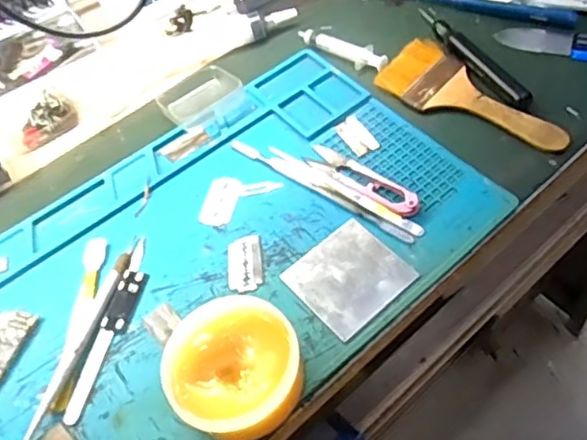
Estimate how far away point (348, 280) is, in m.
0.40
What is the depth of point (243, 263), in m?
0.42
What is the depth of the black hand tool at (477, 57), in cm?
51.9
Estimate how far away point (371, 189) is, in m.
0.44
